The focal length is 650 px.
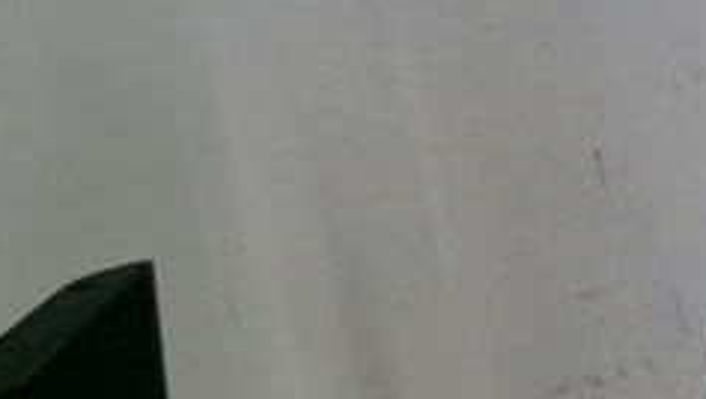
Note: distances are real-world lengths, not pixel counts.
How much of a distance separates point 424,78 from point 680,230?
9.5 centimetres

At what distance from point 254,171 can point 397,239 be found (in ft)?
0.16

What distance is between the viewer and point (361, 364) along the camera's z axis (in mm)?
198

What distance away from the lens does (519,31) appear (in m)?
0.21

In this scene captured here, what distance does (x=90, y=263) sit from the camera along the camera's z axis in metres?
0.20

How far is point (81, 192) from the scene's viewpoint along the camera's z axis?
0.20m

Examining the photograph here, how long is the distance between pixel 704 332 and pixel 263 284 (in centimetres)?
14.1

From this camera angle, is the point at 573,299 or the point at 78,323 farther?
the point at 573,299

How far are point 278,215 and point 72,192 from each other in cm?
6.4

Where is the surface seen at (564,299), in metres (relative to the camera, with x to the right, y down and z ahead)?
(0.067, 0.032, 0.201)

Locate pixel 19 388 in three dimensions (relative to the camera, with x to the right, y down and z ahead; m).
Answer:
(-0.033, 0.019, 0.064)

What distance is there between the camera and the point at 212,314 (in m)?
0.20

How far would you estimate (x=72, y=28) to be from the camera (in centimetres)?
21.1

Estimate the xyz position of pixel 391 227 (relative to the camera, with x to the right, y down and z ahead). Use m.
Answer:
(0.012, 0.009, 0.203)

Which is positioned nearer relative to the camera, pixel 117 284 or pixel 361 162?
pixel 117 284

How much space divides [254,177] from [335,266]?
0.04m

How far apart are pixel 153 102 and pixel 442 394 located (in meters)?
0.13

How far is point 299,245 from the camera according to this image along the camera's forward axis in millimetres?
203

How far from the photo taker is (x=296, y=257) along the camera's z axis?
0.20 m

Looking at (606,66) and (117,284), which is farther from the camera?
(606,66)

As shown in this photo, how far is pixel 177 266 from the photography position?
0.663ft
